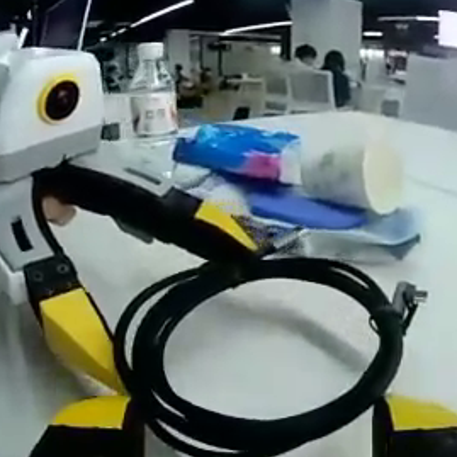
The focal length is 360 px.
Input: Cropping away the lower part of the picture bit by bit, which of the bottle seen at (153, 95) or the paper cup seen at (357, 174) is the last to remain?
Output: the bottle
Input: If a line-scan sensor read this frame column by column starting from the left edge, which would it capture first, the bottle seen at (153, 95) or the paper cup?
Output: the bottle
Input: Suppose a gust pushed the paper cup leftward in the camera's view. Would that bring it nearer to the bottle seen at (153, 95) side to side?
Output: yes
